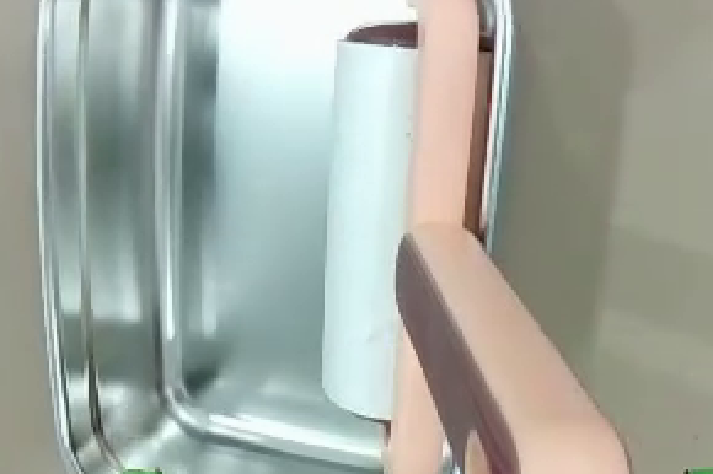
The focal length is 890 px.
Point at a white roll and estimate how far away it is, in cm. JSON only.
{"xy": [374, 77], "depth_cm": 21.5}
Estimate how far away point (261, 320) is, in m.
0.29
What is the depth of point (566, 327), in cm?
27.1
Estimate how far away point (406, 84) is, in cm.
21.4
